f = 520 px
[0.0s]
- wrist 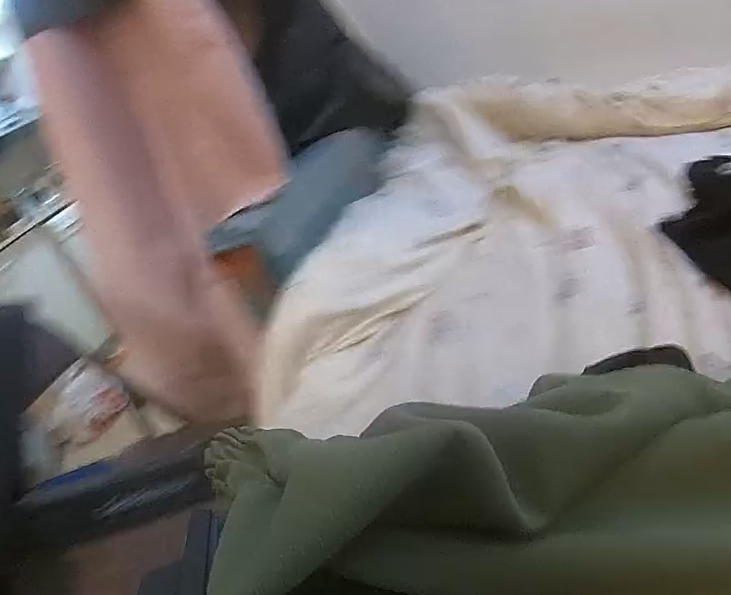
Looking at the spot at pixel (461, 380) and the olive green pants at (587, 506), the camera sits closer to the olive green pants at (587, 506).
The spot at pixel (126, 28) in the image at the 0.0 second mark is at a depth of 691 millimetres.
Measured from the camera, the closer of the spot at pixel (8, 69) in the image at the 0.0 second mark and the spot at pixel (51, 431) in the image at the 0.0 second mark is the spot at pixel (51, 431) in the image at the 0.0 second mark.
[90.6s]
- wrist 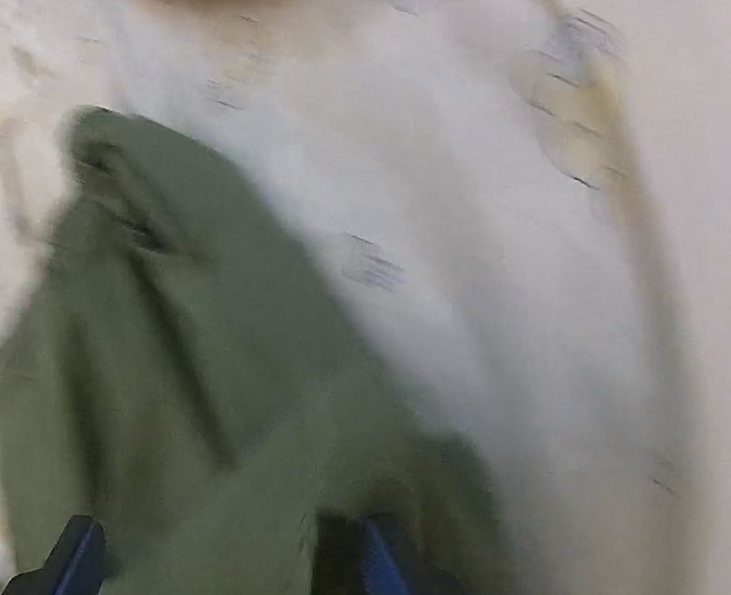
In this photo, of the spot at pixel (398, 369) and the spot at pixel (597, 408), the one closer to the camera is the spot at pixel (597, 408).
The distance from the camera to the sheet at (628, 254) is 121 millimetres.
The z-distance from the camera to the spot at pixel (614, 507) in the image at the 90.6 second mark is 116 millimetres.
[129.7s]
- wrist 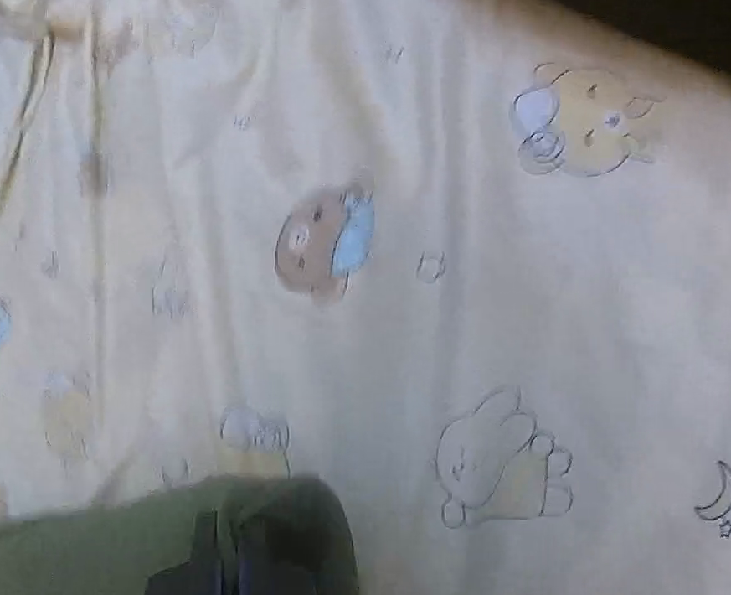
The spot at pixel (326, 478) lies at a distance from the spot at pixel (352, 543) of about 26 millimetres.
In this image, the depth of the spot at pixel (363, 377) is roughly 180 millimetres.
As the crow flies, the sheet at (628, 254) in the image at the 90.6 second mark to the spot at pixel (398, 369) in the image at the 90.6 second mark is 82 millimetres.
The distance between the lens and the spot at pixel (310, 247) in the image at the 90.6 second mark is 194 millimetres.
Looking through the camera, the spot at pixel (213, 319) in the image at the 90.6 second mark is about 188 millimetres away.
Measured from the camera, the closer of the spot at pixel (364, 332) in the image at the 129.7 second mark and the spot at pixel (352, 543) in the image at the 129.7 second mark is the spot at pixel (352, 543) in the image at the 129.7 second mark.
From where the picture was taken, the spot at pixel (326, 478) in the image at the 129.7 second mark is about 172 millimetres away.
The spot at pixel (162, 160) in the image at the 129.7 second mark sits 278 millimetres from the camera.
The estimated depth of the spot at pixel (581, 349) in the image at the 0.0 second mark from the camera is 469 millimetres.
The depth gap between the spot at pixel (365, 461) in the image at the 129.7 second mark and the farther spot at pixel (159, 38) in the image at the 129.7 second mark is 165 millimetres.
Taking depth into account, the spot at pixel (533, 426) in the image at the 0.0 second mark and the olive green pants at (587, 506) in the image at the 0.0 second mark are 25 millimetres apart.
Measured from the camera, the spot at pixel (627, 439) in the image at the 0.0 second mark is 120 millimetres away.
